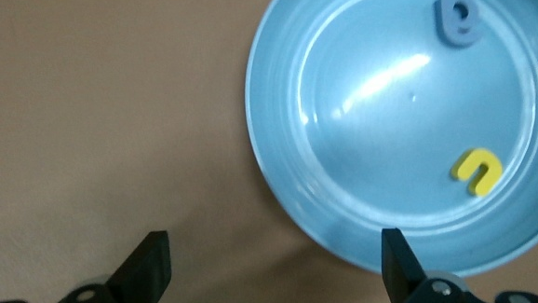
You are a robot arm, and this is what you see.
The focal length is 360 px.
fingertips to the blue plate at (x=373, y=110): 9.4 centimetres
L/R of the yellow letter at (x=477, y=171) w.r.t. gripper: right
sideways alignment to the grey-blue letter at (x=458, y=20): right by 10.8 centimetres
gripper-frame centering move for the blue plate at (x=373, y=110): right by 5.6 centimetres, up by 4.9 centimetres
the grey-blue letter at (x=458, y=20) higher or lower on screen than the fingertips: higher
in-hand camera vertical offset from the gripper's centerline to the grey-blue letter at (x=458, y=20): up by 10.3 centimetres
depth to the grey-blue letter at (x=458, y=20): 21.8 centimetres
